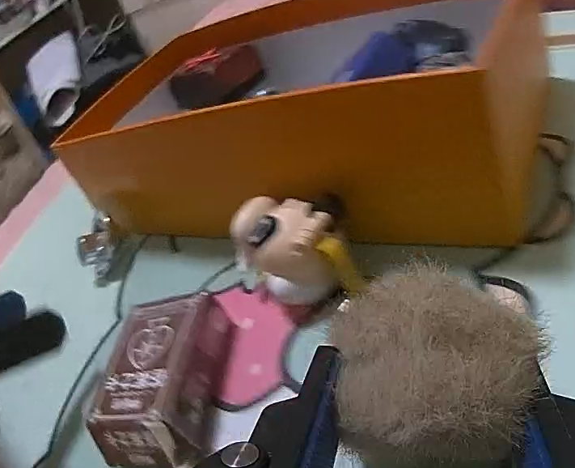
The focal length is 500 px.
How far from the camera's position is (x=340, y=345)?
107 mm

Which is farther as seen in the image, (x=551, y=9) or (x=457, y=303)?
(x=551, y=9)

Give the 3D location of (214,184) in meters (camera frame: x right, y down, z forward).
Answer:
(-0.029, -0.019, 0.197)

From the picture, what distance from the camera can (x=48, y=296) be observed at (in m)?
0.282

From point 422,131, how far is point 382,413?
7.8 cm

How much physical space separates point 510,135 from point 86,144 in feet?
0.624

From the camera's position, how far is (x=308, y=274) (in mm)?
163

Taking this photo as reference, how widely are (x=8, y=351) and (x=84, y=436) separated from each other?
1.80 inches

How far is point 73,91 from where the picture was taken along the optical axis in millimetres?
1576

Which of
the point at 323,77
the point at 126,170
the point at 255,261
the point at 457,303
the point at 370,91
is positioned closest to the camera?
the point at 457,303

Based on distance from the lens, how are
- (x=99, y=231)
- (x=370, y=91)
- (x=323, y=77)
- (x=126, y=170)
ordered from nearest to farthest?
1. (x=370, y=91)
2. (x=126, y=170)
3. (x=99, y=231)
4. (x=323, y=77)

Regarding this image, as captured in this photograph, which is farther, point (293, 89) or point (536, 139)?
point (293, 89)

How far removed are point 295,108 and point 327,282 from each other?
0.192 ft

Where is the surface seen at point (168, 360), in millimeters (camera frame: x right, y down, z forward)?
(-41, 41, 159)

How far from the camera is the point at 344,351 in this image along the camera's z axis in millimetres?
105

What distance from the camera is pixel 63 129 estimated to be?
1610 millimetres

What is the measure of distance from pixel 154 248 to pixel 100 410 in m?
0.115

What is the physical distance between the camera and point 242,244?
17.7 centimetres

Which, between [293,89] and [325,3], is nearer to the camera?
[325,3]

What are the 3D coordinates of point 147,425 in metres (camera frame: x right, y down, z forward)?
(-0.046, 0.058, 0.143)

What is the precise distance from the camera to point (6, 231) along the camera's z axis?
88.9 centimetres

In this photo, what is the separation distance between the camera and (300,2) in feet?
0.843

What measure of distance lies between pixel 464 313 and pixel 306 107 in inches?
3.15
